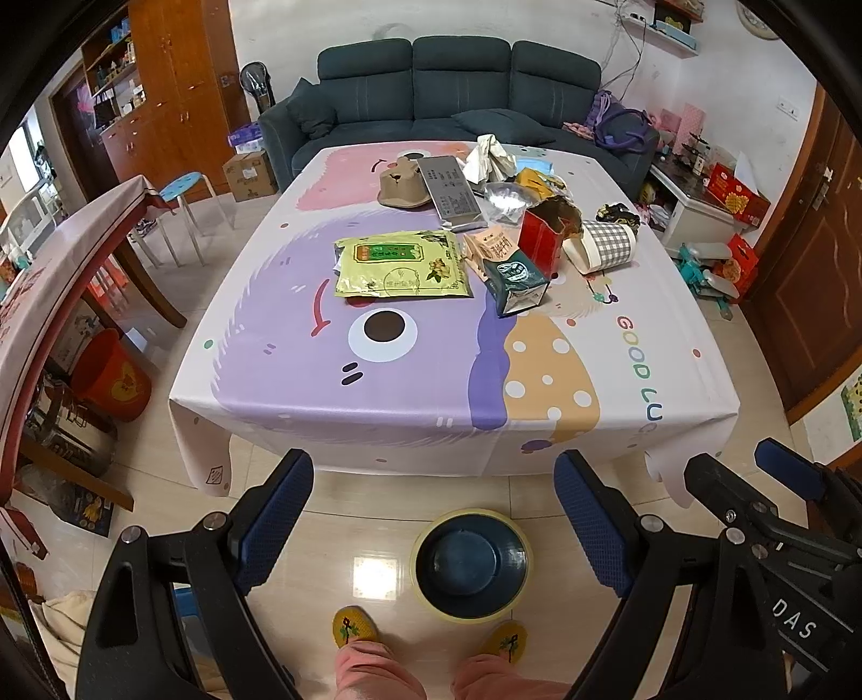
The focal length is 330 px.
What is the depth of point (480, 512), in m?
0.591
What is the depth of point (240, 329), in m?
0.323
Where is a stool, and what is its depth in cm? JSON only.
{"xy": [185, 185], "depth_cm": 114.2}
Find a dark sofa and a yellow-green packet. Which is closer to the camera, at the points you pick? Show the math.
Dark sofa: pixel (458, 81), depth ≈ 138.9 cm
Yellow-green packet: pixel (401, 265), depth ≈ 33.7 cm
Compare the depths: 33.7 < 138.9
Closer: yellow-green packet
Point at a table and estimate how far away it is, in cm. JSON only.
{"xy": [619, 431], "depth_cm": 27.1}
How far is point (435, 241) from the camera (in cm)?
36.8
